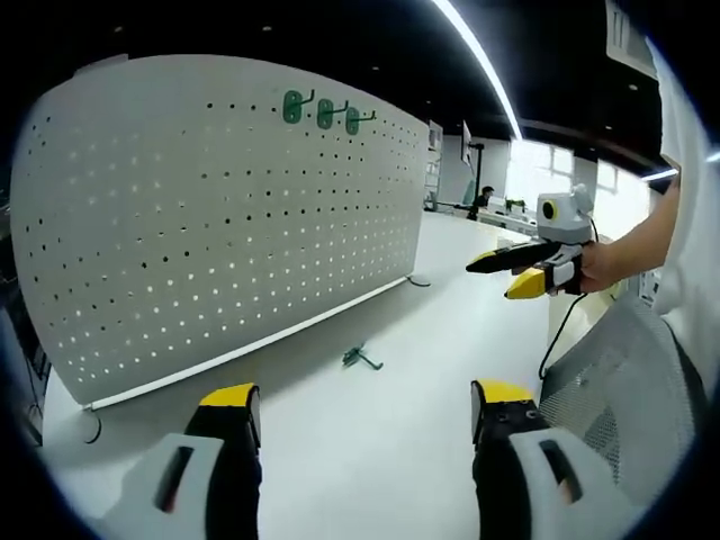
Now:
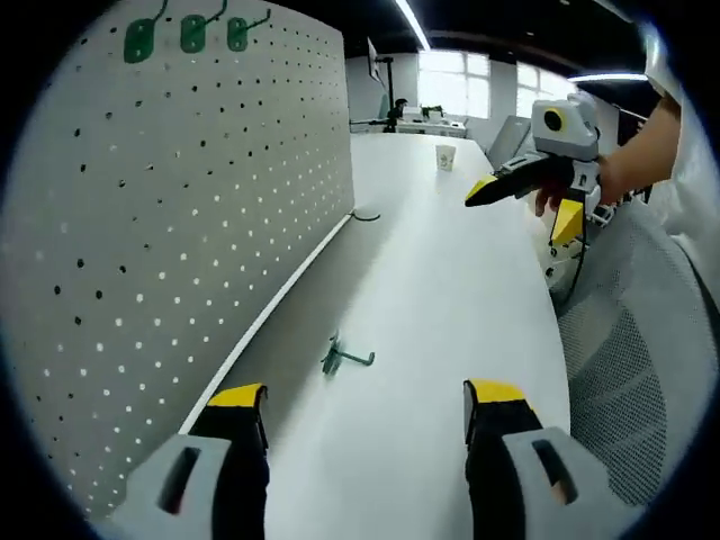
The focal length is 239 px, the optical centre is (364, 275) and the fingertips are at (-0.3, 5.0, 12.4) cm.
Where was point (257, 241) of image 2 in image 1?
[320, 270]
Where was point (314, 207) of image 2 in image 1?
[370, 264]
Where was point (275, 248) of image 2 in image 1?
[331, 280]
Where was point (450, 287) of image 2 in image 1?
[462, 341]
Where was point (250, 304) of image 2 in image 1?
[298, 310]
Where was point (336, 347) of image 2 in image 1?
[359, 350]
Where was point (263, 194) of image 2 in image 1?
[335, 240]
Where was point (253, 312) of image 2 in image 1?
[301, 316]
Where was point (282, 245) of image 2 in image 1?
[338, 281]
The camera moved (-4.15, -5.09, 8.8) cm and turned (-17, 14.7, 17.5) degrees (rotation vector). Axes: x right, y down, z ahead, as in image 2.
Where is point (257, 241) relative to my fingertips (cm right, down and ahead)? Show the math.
In image 1: (320, 270)
Lens distortion: too large to triangulate
Depth by eye: about 23.3 cm
Right of the camera: about -11.3 cm
Down from the camera: about -3.6 cm
From the fingertips = (right, down, depth) - fingertips = (-11.3, -3.6, 23.3) - (-0.3, 5.0, 12.4) = (-11.0, -8.6, 10.9) cm
Would the fingertips close on that exact spot? no
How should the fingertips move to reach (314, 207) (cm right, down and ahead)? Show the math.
In image 1: (370, 264)
Lens distortion: too large to triangulate
Depth by eye: about 32.9 cm
Right of the camera: about -7.1 cm
Down from the camera: about -9.8 cm
From the fingertips = (right, down, depth) - fingertips = (-7.1, -9.8, 32.9) - (-0.3, 5.0, 12.4) = (-6.8, -14.8, 20.5) cm
Would the fingertips close on that exact spot? no
